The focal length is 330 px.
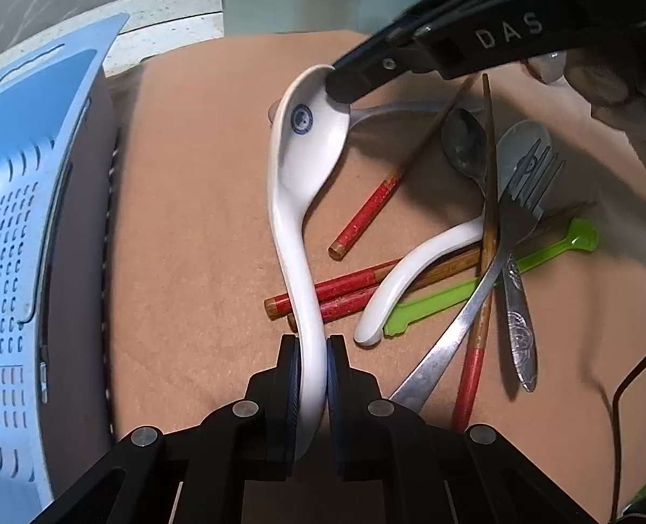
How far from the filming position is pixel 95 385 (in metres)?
0.111

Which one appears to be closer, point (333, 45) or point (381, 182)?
point (381, 182)

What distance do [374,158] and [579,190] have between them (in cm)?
16.0

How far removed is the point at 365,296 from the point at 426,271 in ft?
0.102

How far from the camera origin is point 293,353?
105mm

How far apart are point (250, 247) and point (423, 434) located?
11.0 cm

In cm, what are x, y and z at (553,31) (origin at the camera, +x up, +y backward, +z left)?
(5.2, -4.7, -5.3)

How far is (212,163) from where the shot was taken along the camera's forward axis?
0.553ft

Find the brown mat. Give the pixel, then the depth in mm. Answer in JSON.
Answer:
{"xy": [190, 203], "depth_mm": 158}

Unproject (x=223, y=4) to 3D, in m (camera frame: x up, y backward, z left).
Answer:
(0.251, -0.238, 0.095)

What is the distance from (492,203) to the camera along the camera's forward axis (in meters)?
0.146

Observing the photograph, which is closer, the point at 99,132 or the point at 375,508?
the point at 375,508

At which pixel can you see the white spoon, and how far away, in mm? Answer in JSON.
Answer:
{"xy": [305, 155], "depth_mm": 143}

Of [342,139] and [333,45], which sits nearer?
[342,139]

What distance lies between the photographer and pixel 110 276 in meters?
0.141

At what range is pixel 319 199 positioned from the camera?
159 millimetres

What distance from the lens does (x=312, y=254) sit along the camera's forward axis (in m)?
0.147

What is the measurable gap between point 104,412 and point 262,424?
9.2 centimetres

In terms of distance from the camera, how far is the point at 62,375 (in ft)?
0.284
